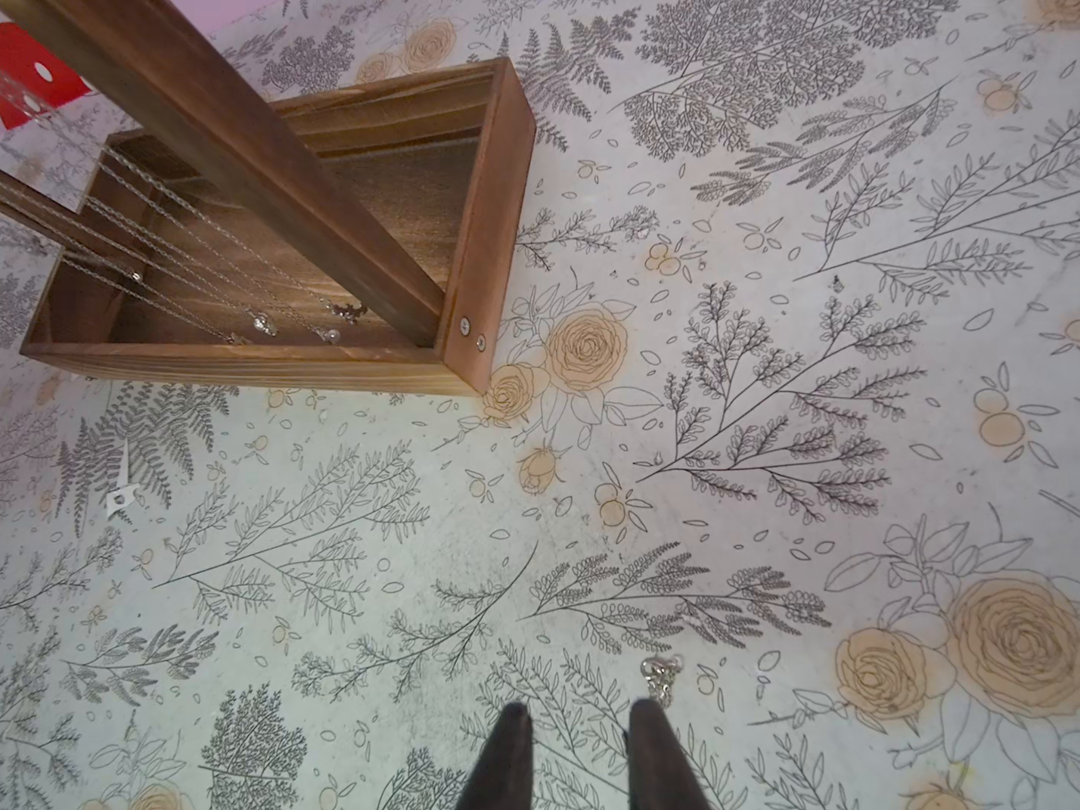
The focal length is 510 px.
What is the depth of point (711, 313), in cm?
22.2
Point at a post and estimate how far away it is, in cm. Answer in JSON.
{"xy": [133, 45], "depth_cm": 11.8}
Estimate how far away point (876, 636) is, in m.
0.18
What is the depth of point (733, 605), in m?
0.19
